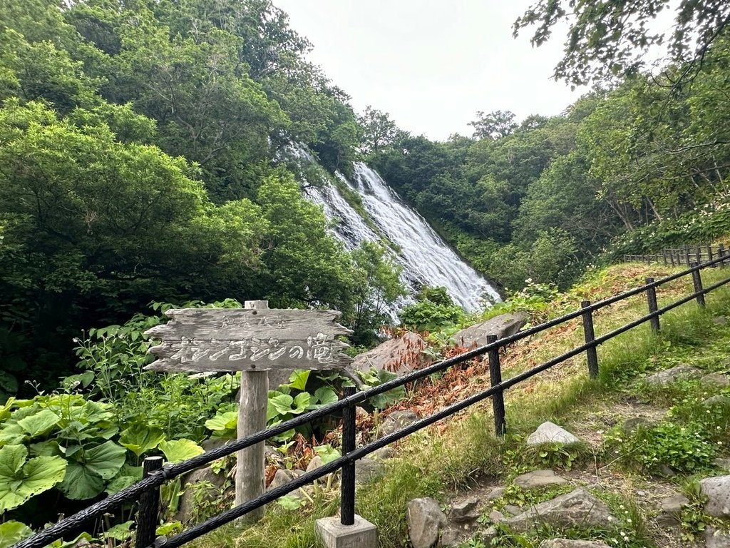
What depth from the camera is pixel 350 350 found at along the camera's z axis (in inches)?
408

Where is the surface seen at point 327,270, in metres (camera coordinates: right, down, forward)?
(-1.22, -0.10, 13.41)

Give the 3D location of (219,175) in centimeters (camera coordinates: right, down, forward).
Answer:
(-647, -437, 1833)

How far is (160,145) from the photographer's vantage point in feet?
48.5

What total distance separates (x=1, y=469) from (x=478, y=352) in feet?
11.6

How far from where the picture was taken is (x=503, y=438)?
3.14m

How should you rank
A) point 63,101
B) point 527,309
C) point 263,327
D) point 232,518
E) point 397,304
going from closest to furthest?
point 232,518
point 263,327
point 527,309
point 63,101
point 397,304

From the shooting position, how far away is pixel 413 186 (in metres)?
43.3

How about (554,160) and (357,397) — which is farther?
(554,160)

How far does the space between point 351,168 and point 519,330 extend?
27.5 meters

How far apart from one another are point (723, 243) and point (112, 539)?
21590 mm

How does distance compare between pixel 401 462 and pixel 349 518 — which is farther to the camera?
pixel 401 462

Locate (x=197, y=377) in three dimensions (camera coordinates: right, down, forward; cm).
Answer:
(-218, 135, 537)

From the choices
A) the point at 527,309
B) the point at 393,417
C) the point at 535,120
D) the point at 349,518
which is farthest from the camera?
the point at 535,120

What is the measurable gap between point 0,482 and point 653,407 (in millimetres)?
5151

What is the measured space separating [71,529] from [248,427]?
1712mm

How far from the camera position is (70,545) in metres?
2.65

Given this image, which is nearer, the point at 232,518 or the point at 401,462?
the point at 232,518

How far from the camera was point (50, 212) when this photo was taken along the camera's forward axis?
9234mm

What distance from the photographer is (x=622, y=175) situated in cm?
1312

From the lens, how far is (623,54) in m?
8.09

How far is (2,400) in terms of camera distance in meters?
7.28

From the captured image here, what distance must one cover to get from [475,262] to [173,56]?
28.0 m
